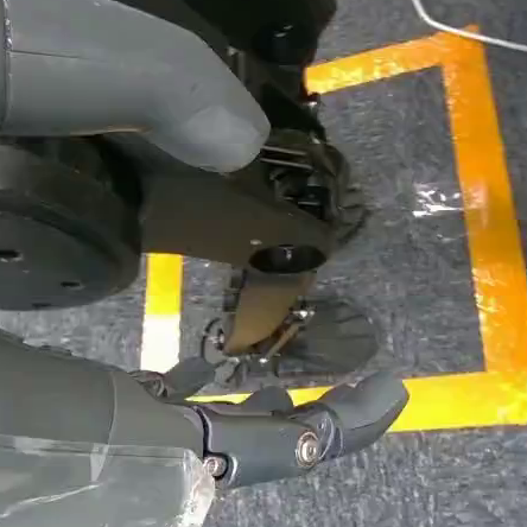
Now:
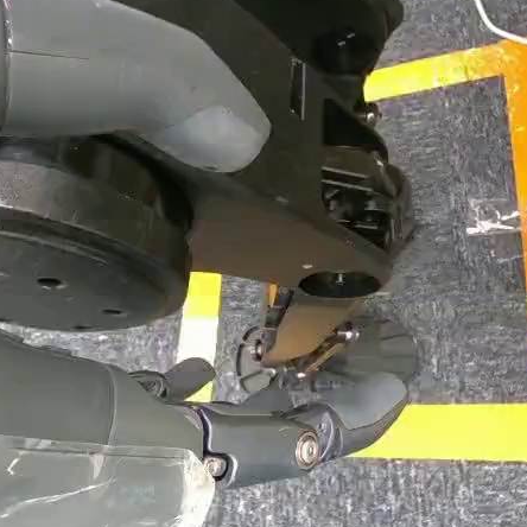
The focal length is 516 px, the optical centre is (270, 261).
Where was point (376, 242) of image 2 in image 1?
[319, 216]
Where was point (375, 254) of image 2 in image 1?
[319, 227]
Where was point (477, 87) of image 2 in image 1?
[417, 77]
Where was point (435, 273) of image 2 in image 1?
[386, 256]
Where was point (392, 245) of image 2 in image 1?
[334, 218]
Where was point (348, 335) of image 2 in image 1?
[302, 314]
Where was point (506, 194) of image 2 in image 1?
[448, 177]
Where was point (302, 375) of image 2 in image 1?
[264, 361]
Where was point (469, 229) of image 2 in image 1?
[416, 212]
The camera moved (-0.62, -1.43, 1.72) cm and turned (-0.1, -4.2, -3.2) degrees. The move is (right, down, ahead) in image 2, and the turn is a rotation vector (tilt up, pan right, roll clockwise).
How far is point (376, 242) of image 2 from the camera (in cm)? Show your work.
In image 1: (319, 216)
Lens distortion: small
Corrected for the turn = (319, 216) rotated by (0.1, 4.2, 3.2) degrees = (360, 219)
Parallax in y = 219 - 242 = -23 px
Pixels from centre = 219 - 261 = -42 px
Depth = (focal length · move down - pixels from centre · move ahead) / parallax = (516 · (-1.43) - (-42) · 1.72) / (-23) = (-737.88 - (-72.24)) / (-23) = -665.64 / (-23) = 28.9 cm
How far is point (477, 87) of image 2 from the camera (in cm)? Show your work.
In image 1: (417, 77)
Lens distortion: small
Corrected for the turn = (417, 77) rotated by (0.1, 4.2, 3.2) degrees = (469, 81)
Parallax in x = 469 - 477 = -8 px, too small to triangulate
Estimated depth ≈ 77.2 cm
